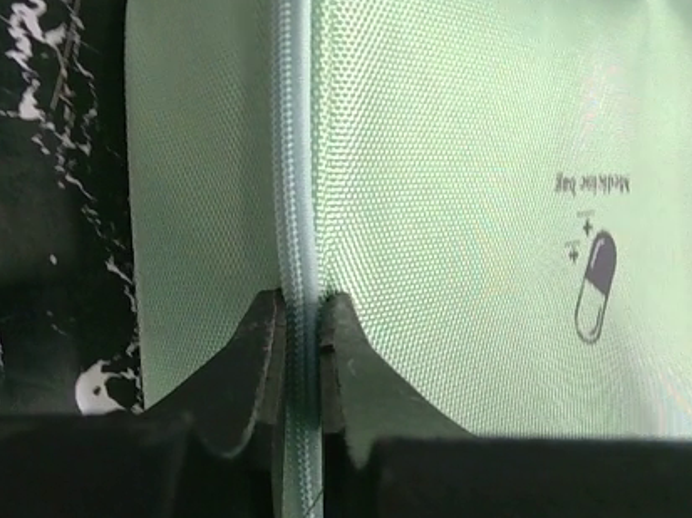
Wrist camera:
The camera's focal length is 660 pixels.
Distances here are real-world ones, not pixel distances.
Query: Please determine how far apart the spot at pixel x=275, y=213 and the spot at pixel x=36, y=362 are.
Result: Roughly 9.5 centimeters in a straight line.
Query: Find the difference in distance from the camera, the spot at pixel x=36, y=362 versus the spot at pixel x=282, y=0.
Result: The gap is 5.3 centimeters.
Query: distance the spot at pixel x=118, y=361 and the spot at pixel x=570, y=39
Result: I get 17.3 centimeters.
Query: Can you estimate how far the spot at pixel x=282, y=0 is from the spot at pixel x=468, y=255?
Result: Estimated: 7.9 centimeters.
Query: Find the depth of the spot at pixel x=468, y=255.
Result: That's 17.0 centimeters.
